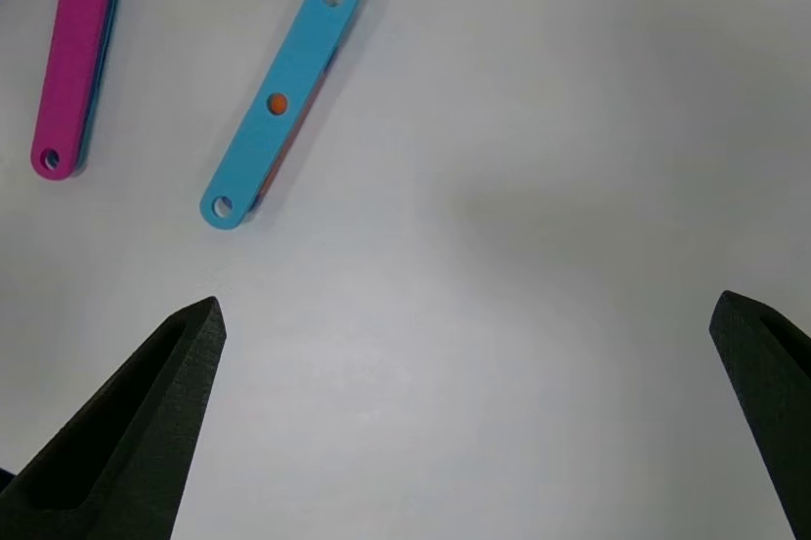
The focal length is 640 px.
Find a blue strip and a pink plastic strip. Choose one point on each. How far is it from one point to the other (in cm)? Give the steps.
Blue strip: at (320, 24), depth ≈ 26.4 cm
Pink plastic strip: at (77, 39), depth ≈ 27.6 cm
Gap across the image ≈ 10.8 cm
Depth gap = 27.6 - 26.4 = 1.2 cm
Total distance = sqrt(gap across the image^2 + depth gap^2) = sqrt(10.8^2 + 1.2^2) = 10.9 cm
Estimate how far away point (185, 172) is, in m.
0.293
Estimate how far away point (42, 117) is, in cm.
28.3
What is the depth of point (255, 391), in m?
0.307
